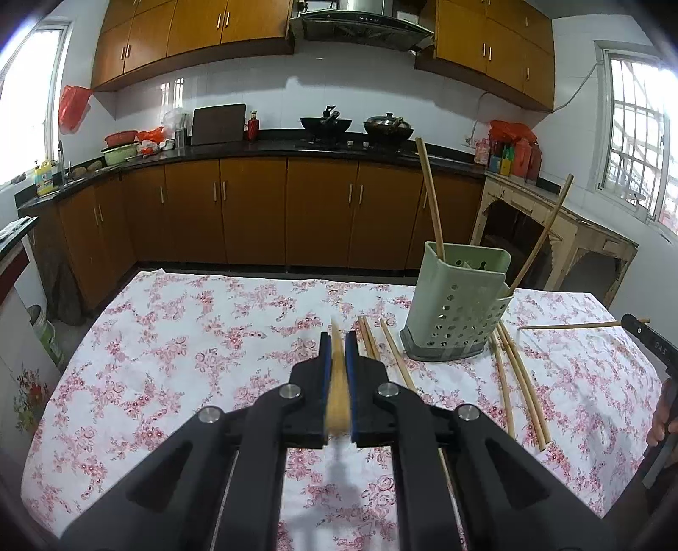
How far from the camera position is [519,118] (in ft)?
5.234

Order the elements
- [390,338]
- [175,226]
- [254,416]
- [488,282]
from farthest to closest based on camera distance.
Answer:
[175,226], [390,338], [488,282], [254,416]

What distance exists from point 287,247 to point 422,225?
83.6 cm

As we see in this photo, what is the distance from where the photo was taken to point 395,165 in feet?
4.339

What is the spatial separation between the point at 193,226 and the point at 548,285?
1915 millimetres

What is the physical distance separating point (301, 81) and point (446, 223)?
4.667ft

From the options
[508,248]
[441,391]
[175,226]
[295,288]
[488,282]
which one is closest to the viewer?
[488,282]

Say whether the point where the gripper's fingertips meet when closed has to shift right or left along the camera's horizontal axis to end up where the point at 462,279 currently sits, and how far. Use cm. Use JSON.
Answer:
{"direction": "right", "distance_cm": 13.4}

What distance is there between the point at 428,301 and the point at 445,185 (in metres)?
1.349

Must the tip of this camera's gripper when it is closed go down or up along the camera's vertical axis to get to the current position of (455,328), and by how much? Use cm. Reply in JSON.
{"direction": "down", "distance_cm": 3.0}

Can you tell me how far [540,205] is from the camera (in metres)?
0.877

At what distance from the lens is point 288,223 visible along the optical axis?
4.819 feet

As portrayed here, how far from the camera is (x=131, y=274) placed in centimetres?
144.3

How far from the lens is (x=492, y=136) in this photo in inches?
64.42

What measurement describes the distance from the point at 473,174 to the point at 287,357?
1.542 m

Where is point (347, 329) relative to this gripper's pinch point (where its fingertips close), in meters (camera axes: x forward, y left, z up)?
(0.238, -0.013, -0.041)

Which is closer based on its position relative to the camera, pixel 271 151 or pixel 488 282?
pixel 488 282

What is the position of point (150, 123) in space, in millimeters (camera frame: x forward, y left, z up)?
(1456, 1564, 1273)

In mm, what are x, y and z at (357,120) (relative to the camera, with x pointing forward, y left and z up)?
(1656, -140, 1138)

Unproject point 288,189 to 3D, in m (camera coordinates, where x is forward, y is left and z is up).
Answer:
(1.360, 0.274, 0.478)

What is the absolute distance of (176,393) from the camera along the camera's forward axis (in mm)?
238

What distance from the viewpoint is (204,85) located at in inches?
54.74

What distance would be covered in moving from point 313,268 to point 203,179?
891 mm

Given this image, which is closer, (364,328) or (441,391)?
(441,391)

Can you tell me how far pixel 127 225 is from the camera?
1332 millimetres

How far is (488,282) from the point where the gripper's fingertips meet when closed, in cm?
21.2

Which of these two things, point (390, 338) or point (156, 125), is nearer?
point (390, 338)
